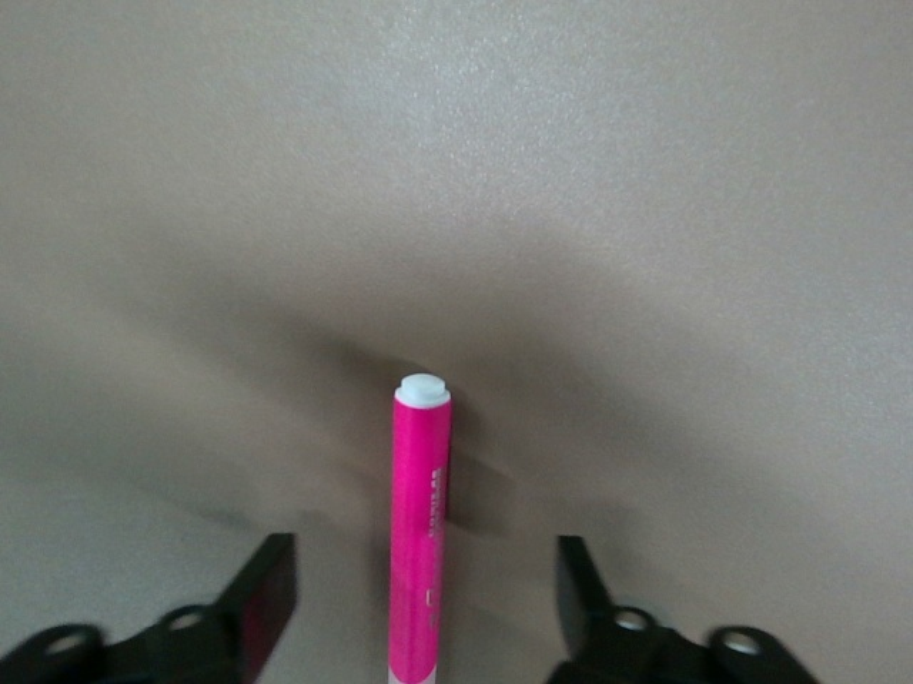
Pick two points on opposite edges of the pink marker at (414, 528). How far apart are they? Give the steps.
Real size ~ 1.5 cm
Edge pixels: (392, 528), (444, 529)
Size in pixels = sqrt((444 - 392)**2 + (529 - 528)**2) = 52 px
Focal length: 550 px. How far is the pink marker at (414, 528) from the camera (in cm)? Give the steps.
Depth = focal length * real size / size in pixels = 550 * 1.5 / 52 = 15.9 cm
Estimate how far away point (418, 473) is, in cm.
14.7
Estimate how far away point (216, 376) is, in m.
0.156
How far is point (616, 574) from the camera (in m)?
0.168
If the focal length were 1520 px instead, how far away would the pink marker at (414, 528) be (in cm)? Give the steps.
Depth = focal length * real size / size in pixels = 1520 * 1.5 / 52 = 43.8 cm
